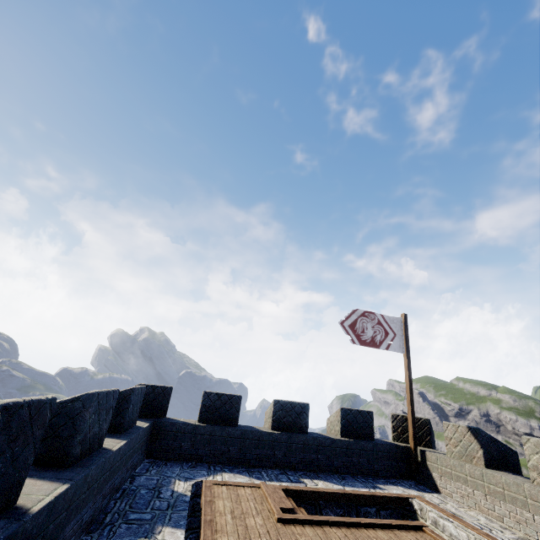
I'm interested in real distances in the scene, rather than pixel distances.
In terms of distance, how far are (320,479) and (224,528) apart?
4480 millimetres

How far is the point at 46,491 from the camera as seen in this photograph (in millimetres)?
3020

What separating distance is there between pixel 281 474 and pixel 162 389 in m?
4.63

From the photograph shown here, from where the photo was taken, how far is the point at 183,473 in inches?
284

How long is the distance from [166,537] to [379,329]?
8906mm

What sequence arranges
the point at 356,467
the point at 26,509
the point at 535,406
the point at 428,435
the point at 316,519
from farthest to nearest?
the point at 535,406 > the point at 428,435 > the point at 356,467 > the point at 316,519 > the point at 26,509

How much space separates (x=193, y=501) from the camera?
669 cm

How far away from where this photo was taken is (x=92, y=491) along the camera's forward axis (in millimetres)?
4035

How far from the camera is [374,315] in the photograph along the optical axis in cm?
1080

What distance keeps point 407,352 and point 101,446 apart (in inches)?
398

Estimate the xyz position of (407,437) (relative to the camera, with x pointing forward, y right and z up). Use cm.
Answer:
(1015, 519, -630)

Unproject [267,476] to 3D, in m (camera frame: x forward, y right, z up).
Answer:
(7.88, -0.06, -6.02)

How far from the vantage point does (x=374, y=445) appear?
953cm

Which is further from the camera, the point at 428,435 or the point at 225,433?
the point at 428,435

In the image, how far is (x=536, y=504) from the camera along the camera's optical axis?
5.99 m

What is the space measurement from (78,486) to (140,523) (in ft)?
6.38

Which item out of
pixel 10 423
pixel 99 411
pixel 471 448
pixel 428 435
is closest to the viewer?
pixel 10 423

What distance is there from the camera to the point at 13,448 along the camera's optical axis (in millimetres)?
2473

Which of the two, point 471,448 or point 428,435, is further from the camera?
point 428,435

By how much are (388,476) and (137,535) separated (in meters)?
8.45

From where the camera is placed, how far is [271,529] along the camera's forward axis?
4.96 meters

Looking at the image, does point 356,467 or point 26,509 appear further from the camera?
point 356,467

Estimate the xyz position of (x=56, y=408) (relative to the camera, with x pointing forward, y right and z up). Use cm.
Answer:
(395, -313, -203)
